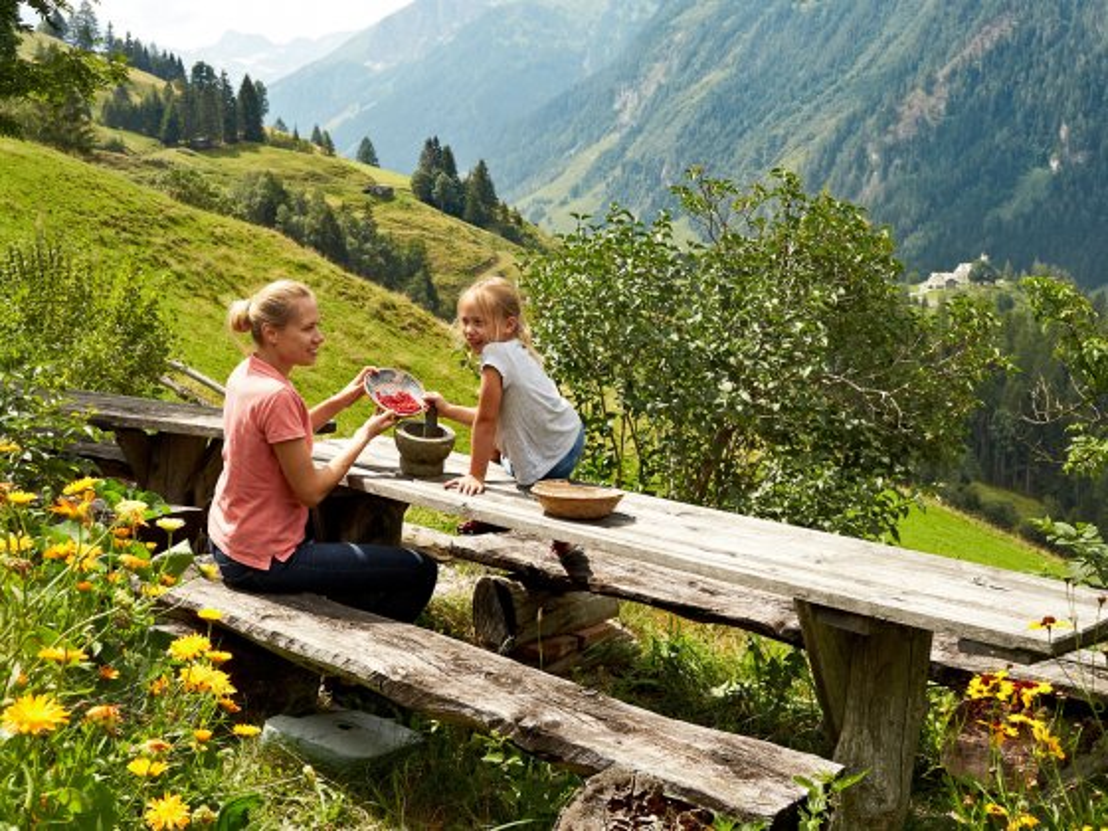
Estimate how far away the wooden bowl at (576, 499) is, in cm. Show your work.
Edges: (530, 491), (617, 506)
Physical size: about 38.2 cm
Size in pixels = sqrt((617 - 530)^2 + (506 - 491)^2) = 88 px
Focal length: about 1120 px
Distance = focal length * physical size / size in pixels = 1120 * 38.2 / 88 = 486.2 cm
